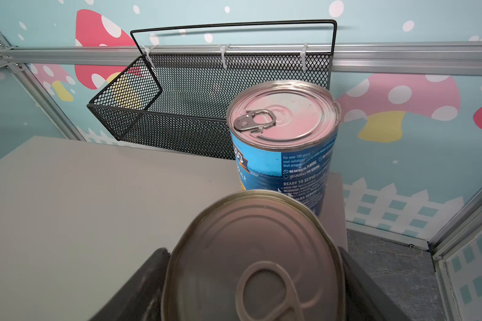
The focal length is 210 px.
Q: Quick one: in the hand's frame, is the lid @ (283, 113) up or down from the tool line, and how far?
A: up by 3.6 centimetres
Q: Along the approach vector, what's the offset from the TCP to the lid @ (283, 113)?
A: 8.9 centimetres
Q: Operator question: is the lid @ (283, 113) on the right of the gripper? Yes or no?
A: yes
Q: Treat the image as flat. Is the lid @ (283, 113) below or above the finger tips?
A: above
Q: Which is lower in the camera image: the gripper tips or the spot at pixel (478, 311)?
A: the spot at pixel (478, 311)
